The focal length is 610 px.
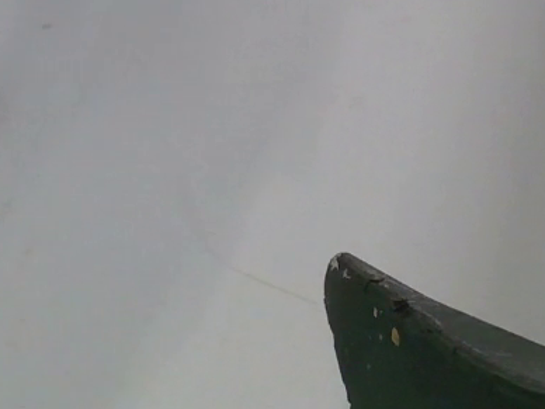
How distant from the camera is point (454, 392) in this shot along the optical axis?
0.307 ft

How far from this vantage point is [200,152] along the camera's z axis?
0.912ft

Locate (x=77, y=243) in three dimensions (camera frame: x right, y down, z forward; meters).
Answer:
(-0.081, 0.017, 0.242)

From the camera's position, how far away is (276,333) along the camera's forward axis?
0.891ft

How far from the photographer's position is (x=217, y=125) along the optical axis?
0.937 feet

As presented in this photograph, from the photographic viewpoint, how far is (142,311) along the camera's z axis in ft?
0.81

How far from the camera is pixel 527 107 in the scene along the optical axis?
14.83 inches

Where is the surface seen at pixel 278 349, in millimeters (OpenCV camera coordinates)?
(2, 63, 270)

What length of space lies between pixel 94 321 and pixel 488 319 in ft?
0.64

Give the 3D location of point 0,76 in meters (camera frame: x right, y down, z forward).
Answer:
(-0.117, -0.056, 0.245)

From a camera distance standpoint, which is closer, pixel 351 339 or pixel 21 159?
pixel 351 339

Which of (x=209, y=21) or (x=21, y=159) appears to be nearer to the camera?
(x=21, y=159)

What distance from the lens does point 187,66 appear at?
28.7cm

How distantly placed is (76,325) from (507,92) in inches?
10.85

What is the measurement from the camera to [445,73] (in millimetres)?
357

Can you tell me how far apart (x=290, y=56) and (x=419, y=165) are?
0.286ft

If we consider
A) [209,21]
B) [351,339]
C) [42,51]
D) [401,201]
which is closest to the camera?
[351,339]

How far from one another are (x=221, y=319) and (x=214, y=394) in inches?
1.22

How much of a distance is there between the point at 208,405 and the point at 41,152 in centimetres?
12.7

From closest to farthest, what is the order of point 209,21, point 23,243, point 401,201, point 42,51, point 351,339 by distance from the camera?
point 351,339 → point 23,243 → point 42,51 → point 209,21 → point 401,201

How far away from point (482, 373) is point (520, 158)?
0.30 meters

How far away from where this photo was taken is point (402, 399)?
0.11 metres

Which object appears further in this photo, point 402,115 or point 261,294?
point 402,115
